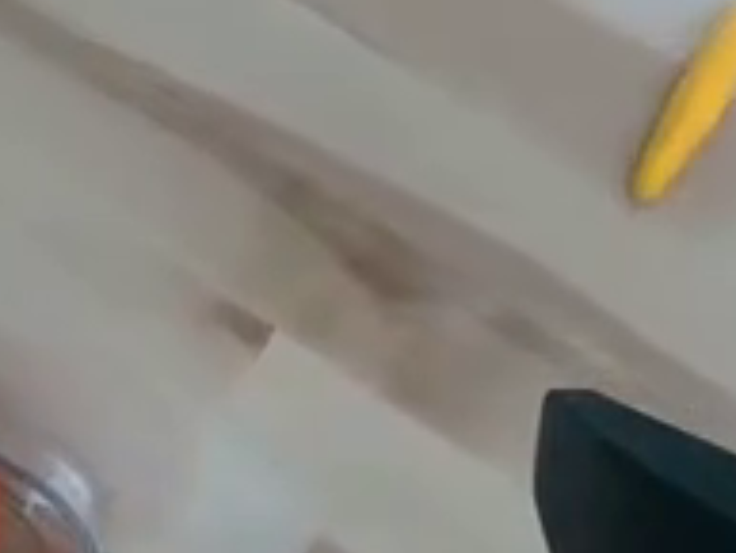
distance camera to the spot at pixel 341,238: 0.384m
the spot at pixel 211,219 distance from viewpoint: 0.381m
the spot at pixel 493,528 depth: 0.385m
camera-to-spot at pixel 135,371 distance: 0.378m
